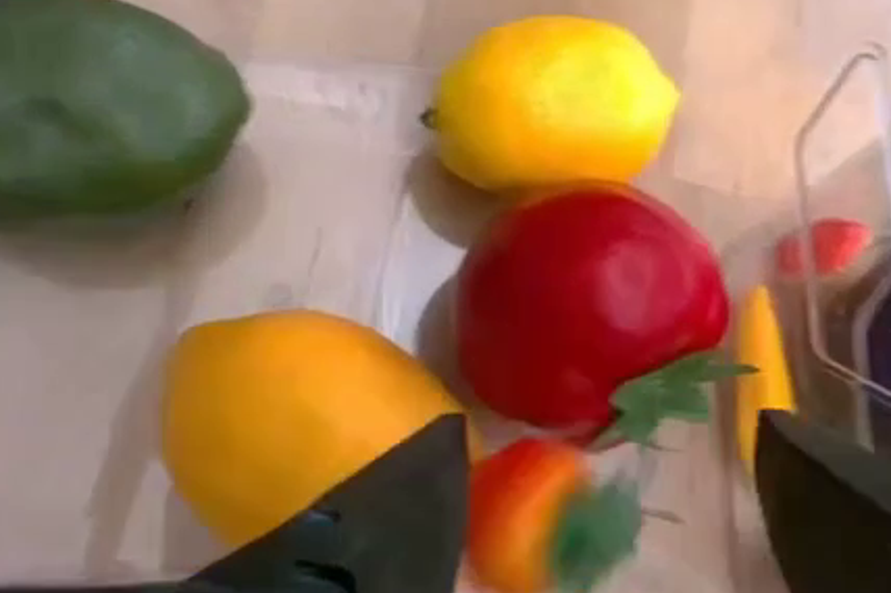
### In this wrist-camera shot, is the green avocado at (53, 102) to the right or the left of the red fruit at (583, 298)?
left

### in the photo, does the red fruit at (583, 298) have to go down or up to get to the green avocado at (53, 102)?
up

